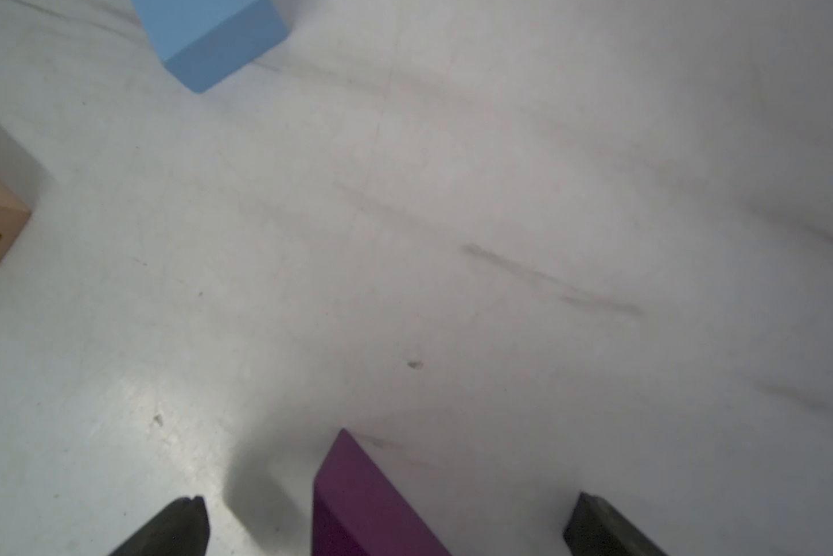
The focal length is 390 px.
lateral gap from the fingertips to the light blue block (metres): left: 0.04
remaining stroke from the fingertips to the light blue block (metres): 0.04
